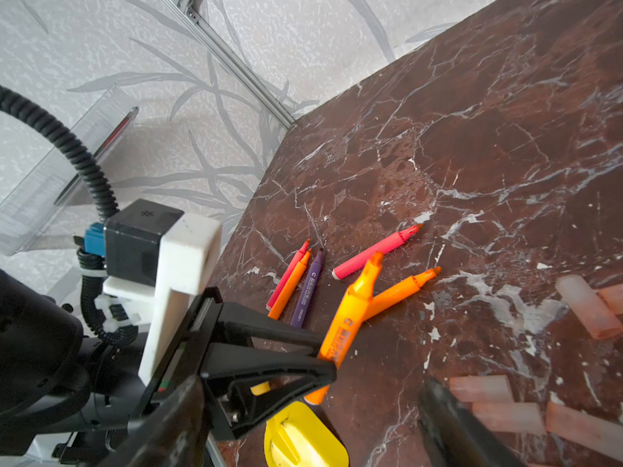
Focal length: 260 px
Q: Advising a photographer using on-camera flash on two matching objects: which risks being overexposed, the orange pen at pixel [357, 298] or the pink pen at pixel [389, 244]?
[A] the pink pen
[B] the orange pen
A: [B] the orange pen
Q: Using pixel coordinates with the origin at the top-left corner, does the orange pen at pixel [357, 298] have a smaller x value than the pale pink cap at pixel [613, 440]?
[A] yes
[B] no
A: [A] yes
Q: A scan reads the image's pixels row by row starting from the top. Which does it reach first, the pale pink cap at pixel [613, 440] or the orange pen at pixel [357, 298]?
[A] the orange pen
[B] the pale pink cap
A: [A] the orange pen
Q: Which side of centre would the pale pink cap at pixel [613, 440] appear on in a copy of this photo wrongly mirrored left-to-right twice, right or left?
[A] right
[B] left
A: [A] right
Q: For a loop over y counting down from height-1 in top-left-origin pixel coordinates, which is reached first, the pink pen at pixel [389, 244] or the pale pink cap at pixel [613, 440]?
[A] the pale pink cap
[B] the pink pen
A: [A] the pale pink cap
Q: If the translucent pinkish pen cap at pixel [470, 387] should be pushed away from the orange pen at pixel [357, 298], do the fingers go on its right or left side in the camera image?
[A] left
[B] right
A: [A] left
